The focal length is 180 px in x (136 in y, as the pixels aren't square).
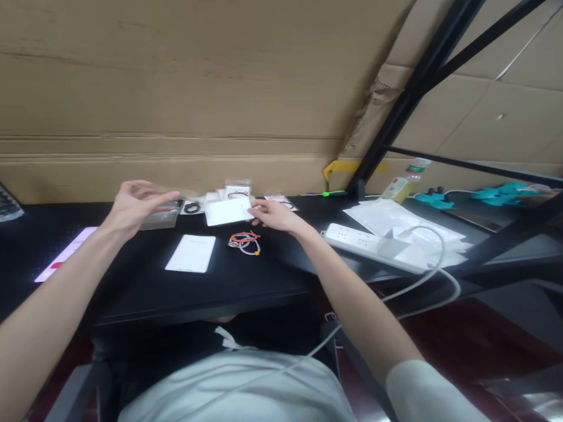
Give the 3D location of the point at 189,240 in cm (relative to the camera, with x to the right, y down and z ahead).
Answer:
(-19.4, 8.3, 35.2)

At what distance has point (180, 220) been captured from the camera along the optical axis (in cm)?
40.8

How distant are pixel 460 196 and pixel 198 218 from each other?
1017mm

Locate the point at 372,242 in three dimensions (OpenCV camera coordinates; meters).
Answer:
(0.186, 0.088, 0.434)

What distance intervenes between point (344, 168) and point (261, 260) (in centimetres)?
48.7

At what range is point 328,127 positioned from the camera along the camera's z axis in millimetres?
545

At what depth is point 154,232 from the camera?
35.3cm

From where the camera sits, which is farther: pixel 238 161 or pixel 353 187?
pixel 353 187

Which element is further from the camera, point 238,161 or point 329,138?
point 329,138

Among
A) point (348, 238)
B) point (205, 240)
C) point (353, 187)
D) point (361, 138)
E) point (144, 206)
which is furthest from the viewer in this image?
point (353, 187)

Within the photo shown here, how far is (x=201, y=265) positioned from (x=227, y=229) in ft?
0.42

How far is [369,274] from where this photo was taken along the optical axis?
401mm

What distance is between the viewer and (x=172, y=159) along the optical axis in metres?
0.42

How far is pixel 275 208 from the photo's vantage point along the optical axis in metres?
0.36

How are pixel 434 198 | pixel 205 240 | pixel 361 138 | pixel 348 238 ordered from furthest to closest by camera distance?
pixel 434 198 > pixel 361 138 > pixel 348 238 > pixel 205 240

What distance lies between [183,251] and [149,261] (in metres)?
0.06

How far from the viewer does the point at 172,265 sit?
0.952 feet

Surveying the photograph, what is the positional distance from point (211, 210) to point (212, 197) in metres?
0.11

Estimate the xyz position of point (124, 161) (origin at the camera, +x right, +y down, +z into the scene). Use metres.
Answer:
(-0.375, -0.157, 0.364)

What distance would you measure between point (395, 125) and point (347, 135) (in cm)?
11.7

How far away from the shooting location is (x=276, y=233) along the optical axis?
0.43m

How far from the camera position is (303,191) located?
0.65 meters

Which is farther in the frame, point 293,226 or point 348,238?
point 348,238
